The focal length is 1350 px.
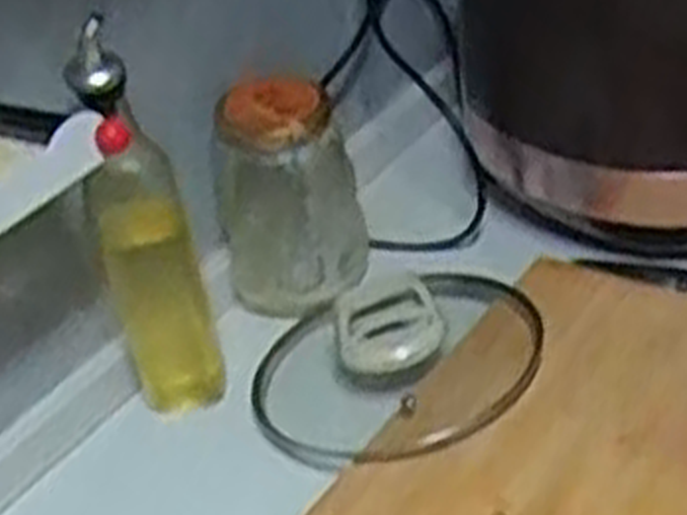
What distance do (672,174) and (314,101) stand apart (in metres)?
0.263

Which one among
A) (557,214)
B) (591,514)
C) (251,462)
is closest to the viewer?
(591,514)

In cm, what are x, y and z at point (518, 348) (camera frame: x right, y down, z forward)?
(12.6, 6.6, 96.9)

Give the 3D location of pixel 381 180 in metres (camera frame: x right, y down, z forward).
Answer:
(0.034, -0.066, 1.172)

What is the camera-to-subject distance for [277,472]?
0.914m

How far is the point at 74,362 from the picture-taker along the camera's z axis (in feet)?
3.214

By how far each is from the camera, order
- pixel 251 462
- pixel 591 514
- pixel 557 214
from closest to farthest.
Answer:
pixel 591 514 < pixel 251 462 < pixel 557 214

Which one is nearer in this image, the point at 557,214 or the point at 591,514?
the point at 591,514

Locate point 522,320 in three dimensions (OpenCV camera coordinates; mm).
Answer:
(129, 46, 971)

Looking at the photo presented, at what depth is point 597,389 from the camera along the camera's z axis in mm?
905

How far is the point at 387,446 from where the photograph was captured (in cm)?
88.9

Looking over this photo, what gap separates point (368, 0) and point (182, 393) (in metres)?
0.360

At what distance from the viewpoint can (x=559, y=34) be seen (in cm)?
101.0

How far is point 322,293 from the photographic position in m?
1.039

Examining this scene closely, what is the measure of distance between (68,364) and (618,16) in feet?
1.526

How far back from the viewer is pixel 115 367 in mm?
972

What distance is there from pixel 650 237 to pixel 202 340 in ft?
1.137

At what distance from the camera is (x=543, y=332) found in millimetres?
961

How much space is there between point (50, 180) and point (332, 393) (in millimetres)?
268

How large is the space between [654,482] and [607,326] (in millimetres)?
158

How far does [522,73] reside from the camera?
1.041m

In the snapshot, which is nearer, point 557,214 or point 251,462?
point 251,462
